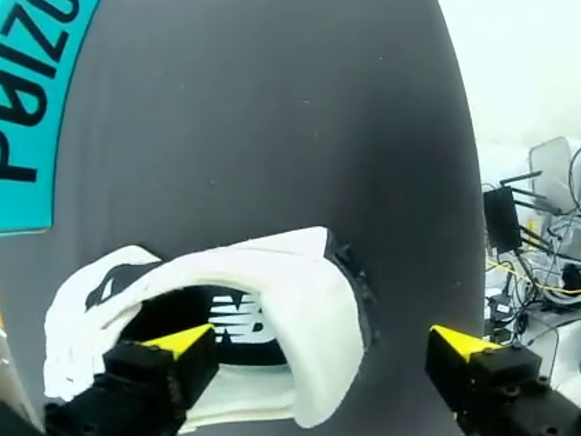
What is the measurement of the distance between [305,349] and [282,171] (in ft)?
0.44

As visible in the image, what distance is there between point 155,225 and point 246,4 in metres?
0.20

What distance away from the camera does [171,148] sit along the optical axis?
0.21 metres

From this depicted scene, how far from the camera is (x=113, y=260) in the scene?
200 mm

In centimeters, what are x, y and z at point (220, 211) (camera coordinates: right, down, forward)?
(-5.1, -0.5, 20.5)

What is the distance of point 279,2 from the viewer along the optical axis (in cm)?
20.1

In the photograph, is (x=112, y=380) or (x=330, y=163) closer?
(x=112, y=380)

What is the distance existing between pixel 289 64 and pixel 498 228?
825 mm

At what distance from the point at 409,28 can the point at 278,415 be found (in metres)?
0.27

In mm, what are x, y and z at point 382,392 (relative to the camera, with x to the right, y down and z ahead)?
(67, 131, 182)

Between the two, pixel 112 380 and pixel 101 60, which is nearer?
pixel 112 380

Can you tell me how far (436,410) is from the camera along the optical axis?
0.17m

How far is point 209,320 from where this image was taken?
0.529 ft

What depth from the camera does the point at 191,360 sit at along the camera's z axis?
0.264 feet

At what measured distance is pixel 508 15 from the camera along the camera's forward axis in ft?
2.61

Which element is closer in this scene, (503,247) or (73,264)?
(73,264)

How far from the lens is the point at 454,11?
0.85 m
